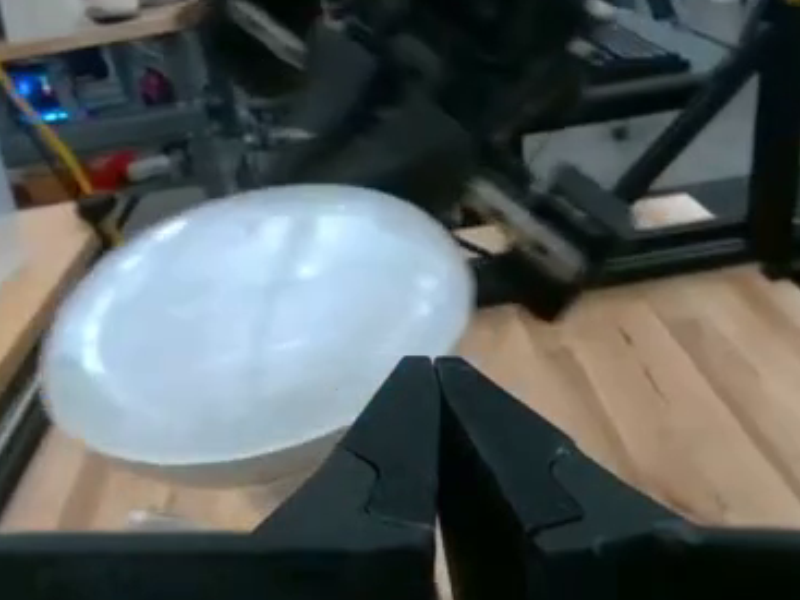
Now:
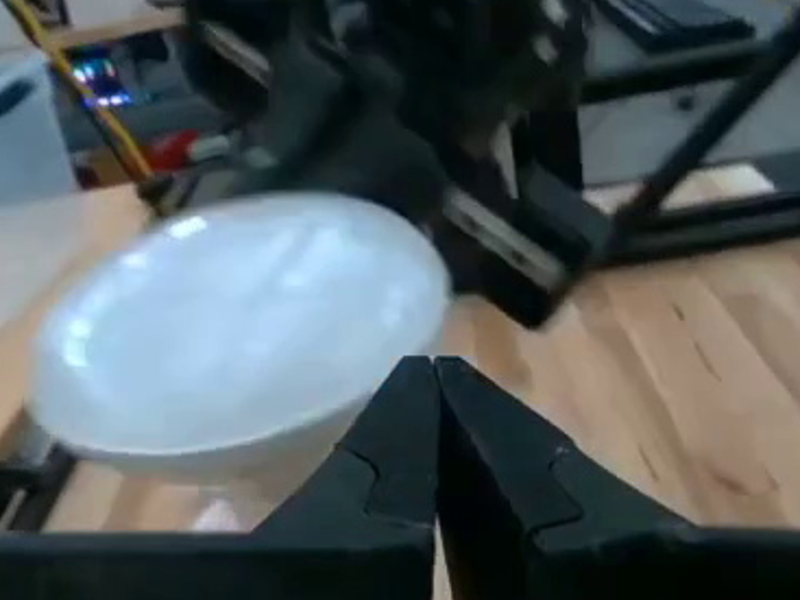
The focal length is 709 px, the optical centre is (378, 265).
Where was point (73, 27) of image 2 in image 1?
[8, 40]
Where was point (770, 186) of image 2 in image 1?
[709, 214]
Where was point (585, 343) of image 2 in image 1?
[535, 366]
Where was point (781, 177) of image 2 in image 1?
[717, 207]
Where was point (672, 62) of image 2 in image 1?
[615, 92]
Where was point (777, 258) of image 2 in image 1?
[717, 284]
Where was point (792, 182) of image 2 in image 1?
[728, 211]
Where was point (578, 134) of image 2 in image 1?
[524, 160]
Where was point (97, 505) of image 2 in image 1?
hidden
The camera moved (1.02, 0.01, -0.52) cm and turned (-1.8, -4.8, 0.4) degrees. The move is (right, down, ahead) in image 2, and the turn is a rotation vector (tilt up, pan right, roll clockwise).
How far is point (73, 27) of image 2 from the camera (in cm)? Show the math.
Match in image 1: (8, 40)
Lens distortion: small
Without the rotation = (8, 40) rotated by (1.8, 4.8, -0.4) degrees = (76, 27)
Shift in x = 76 - 73 = 3 px, too small to triangulate
Estimated depth ~ 219.2 cm
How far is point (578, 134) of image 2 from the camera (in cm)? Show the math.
Match in image 1: (524, 160)
Lens distortion: small
Without the rotation = (524, 160) rotated by (1.8, 4.8, -0.4) degrees = (587, 133)
Shift in x = 587 - 578 = 9 px, too small to triangulate
Estimated depth ~ 108.9 cm
